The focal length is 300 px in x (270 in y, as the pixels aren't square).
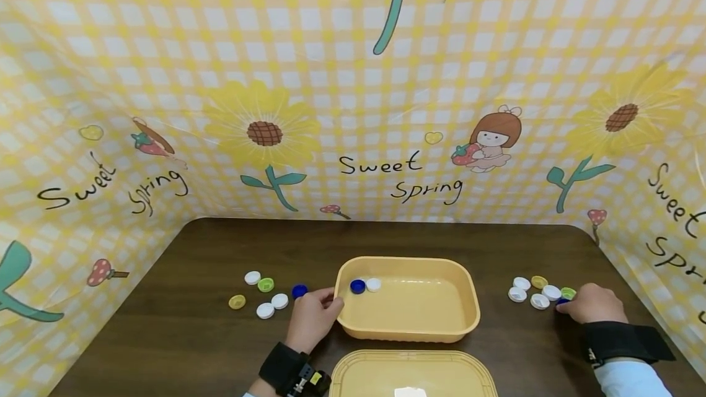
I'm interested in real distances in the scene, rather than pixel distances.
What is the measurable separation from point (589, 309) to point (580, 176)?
0.322 meters

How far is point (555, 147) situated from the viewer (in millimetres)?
558

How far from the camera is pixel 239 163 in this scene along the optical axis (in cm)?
58.3

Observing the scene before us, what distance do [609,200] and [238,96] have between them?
0.759 metres

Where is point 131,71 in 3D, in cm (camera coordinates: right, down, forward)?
(-31.9, -20.4, 45.9)

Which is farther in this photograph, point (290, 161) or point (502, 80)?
point (290, 161)

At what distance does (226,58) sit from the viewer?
429mm

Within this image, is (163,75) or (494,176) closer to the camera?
(163,75)

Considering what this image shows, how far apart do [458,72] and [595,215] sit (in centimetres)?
51.9

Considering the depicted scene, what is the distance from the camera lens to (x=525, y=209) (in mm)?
692

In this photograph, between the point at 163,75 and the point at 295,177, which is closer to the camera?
the point at 163,75

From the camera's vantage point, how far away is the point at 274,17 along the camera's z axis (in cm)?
38.8

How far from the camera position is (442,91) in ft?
1.563

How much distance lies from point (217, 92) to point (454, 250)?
0.573 metres

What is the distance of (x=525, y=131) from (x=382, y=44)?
1.032 ft

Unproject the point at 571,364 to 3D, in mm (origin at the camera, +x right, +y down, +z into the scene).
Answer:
(350, 296, 460)

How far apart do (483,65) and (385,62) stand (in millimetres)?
148

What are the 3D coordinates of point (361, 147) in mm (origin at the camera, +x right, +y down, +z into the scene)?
(15, -103, 550)

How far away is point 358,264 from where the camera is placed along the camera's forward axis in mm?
598

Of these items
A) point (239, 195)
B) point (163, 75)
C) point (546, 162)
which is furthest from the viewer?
point (239, 195)

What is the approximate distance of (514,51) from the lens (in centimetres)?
44.1

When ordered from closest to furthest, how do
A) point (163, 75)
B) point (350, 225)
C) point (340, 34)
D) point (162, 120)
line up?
point (340, 34)
point (163, 75)
point (162, 120)
point (350, 225)

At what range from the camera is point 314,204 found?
0.702m
